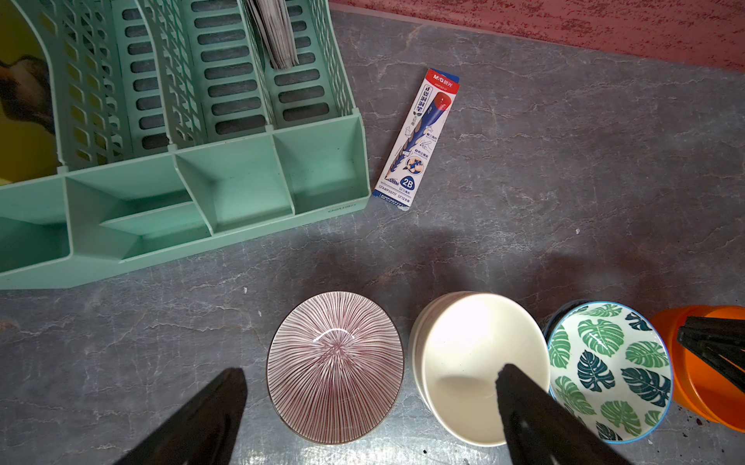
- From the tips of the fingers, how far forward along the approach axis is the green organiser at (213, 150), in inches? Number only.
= 6.7
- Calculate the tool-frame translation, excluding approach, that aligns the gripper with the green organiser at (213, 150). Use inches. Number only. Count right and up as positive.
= [-5.3, 1.7]
